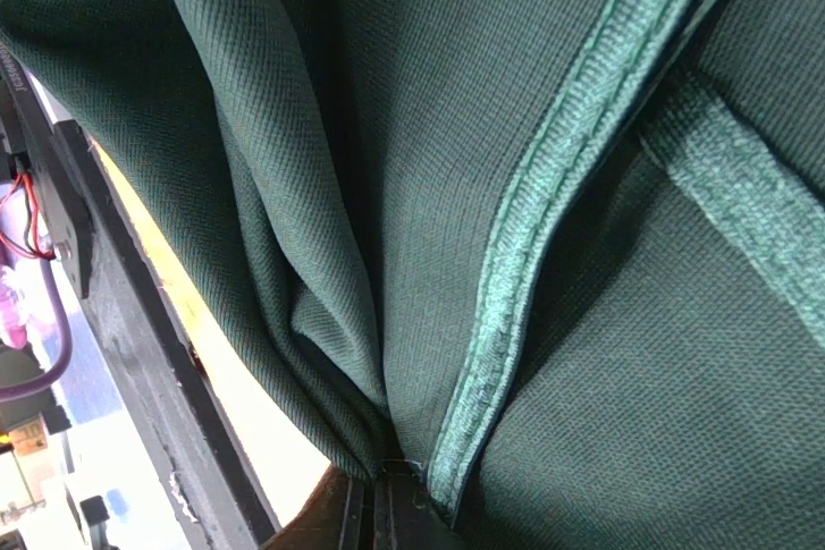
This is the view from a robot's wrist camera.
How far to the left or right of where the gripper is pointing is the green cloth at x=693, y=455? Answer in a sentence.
Relative to the jaws, the side-to-side position of the green cloth at x=693, y=455 is 0.039 metres right.
